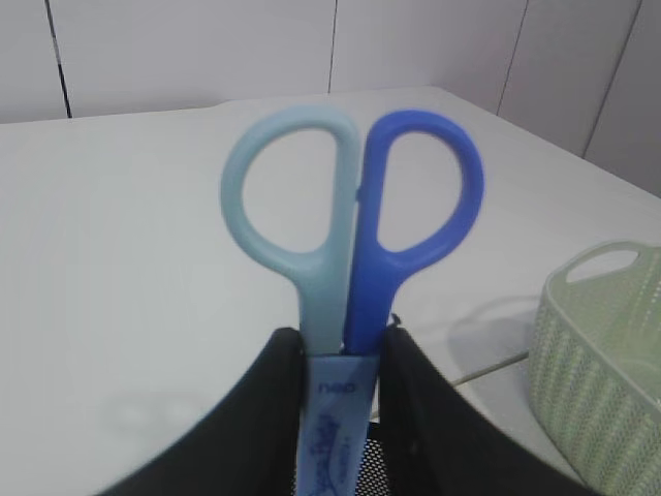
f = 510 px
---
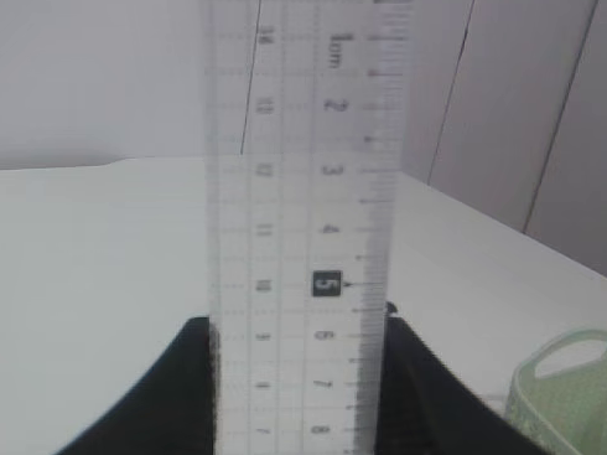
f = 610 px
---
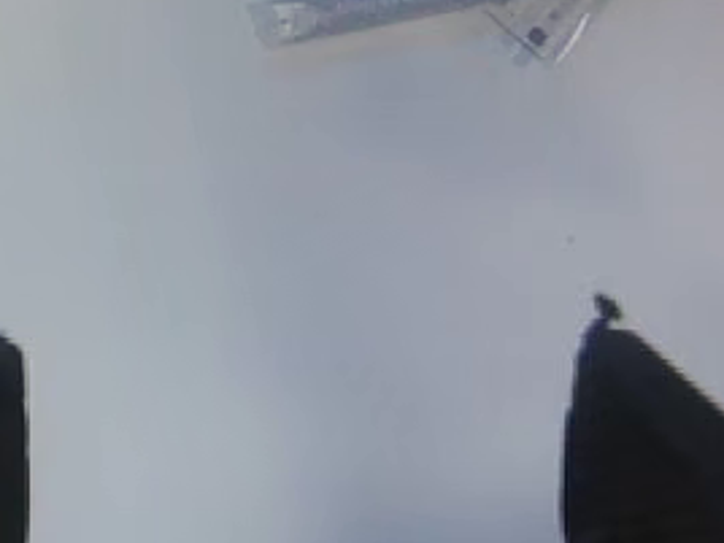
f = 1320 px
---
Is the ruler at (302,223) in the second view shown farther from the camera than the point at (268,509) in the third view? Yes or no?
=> No
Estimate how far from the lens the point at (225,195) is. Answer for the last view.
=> 0.39 m
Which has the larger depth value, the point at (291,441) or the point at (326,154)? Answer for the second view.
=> The point at (291,441)
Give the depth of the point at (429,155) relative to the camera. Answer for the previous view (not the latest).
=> 1.10 m
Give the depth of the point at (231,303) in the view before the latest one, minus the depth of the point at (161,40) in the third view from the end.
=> -0.60 m
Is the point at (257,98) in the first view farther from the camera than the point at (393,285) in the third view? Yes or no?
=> Yes
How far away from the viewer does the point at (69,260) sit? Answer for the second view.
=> 0.53 m
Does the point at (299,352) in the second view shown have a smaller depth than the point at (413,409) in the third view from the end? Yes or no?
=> No
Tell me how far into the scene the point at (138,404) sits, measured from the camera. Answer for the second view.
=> 0.09 m
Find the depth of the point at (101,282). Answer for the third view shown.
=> 0.38 m
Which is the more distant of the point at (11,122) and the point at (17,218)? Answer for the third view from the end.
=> The point at (11,122)
